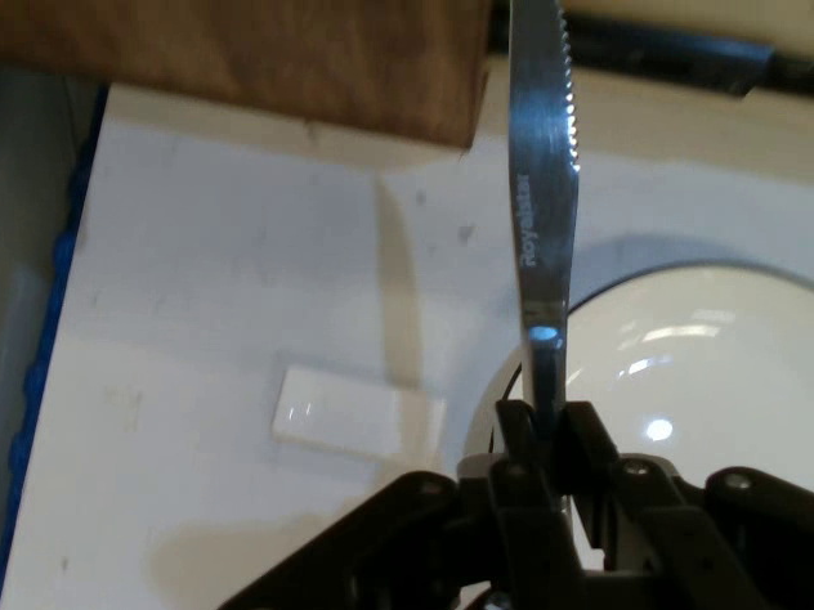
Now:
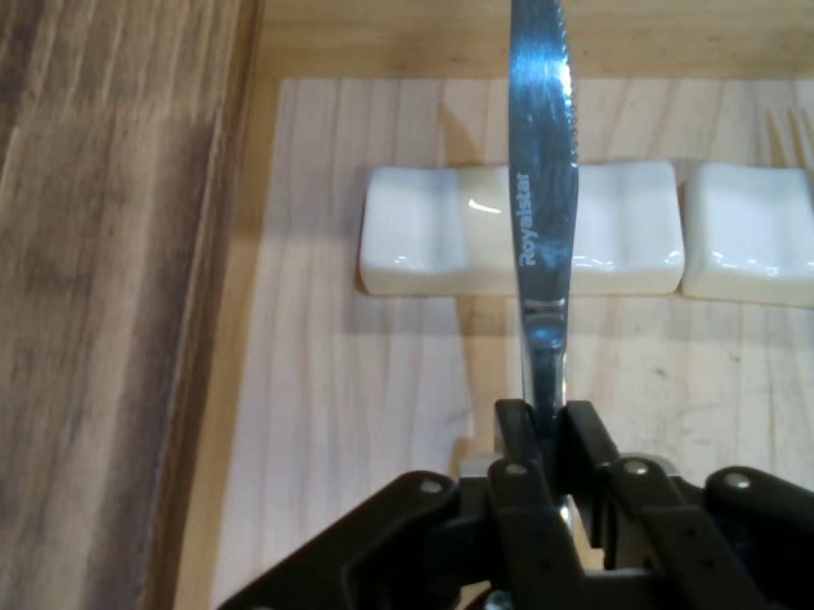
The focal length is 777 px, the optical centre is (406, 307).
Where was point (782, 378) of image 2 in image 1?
out of view
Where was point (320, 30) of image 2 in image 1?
out of view
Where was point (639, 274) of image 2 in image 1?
out of view
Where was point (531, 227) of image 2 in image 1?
moved
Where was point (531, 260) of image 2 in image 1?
moved
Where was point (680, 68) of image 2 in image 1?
out of view
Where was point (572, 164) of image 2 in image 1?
moved
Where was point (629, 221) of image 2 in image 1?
out of view
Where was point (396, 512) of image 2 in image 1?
on the gripper
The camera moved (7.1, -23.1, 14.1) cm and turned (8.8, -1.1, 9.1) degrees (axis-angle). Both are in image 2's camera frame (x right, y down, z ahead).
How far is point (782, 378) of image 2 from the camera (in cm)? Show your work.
In image 1: out of view, so can't triangulate
Depth by eye: about 25.2 cm
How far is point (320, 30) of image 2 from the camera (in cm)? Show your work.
In image 1: out of view, so can't triangulate
Depth by eye: about 27.4 cm
